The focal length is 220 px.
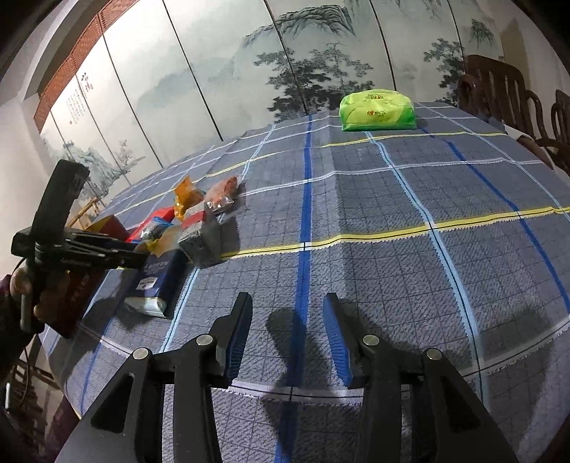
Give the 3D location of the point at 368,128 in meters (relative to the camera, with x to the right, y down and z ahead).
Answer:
(0.143, -0.194, 0.324)

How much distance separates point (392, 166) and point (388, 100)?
18.1 cm

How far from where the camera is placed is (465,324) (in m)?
0.087

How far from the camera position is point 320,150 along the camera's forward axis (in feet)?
1.021

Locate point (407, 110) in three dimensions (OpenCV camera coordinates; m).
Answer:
(0.200, -0.215, 0.274)

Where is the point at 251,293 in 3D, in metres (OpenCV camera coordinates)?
(-0.025, 0.038, 0.155)

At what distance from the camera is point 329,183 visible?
23.1 centimetres

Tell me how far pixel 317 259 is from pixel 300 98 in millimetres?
1028

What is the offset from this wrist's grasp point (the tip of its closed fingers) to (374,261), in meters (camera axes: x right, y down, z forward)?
(0.060, -0.022, 0.012)

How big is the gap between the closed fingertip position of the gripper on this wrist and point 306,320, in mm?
16

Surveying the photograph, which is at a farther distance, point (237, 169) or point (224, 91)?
point (224, 91)

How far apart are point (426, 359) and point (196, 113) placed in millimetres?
1322

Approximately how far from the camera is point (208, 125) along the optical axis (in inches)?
41.35

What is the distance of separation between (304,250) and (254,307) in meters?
0.058

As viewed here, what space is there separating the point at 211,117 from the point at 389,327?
1.253m

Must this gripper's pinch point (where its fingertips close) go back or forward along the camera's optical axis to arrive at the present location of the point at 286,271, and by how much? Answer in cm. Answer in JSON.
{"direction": "forward", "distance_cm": 3.1}

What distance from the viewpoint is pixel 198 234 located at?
17.4 centimetres

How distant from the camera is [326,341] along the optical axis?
0.113m

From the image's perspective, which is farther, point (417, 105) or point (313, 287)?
point (417, 105)

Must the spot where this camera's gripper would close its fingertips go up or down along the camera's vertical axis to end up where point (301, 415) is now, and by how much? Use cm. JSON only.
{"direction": "down", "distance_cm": 5.2}

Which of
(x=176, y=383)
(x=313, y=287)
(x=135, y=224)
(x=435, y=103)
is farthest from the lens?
(x=435, y=103)

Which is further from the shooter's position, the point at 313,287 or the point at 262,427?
the point at 313,287

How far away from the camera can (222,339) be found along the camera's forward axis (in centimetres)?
7.3

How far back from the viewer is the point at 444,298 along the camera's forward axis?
4.08 inches

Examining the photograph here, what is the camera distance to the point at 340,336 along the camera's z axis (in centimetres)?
8.1

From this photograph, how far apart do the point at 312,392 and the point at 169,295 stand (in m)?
0.146

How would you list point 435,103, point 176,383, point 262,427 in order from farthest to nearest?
1. point 435,103
2. point 262,427
3. point 176,383
